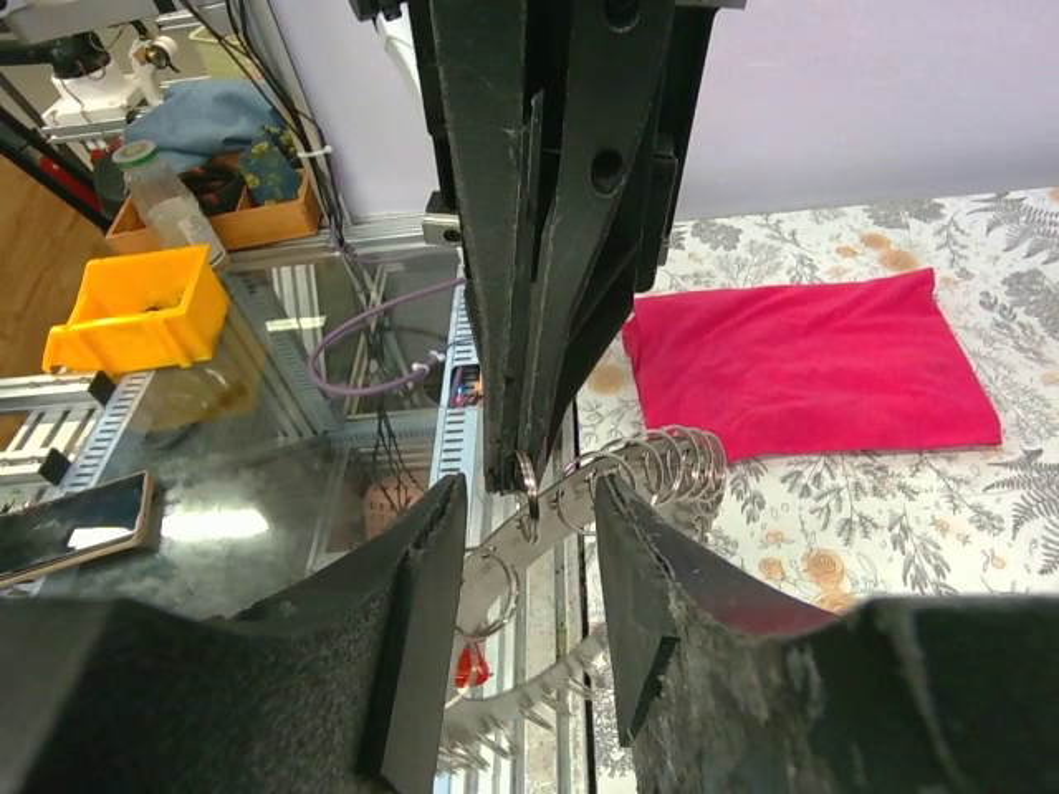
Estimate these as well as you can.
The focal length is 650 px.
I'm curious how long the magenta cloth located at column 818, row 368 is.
roughly 29.5cm
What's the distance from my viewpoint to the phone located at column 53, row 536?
roughly 57.0cm
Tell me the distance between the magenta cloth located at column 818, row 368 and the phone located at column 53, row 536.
roughly 70.3cm
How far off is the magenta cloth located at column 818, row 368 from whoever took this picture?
roughly 58.9cm
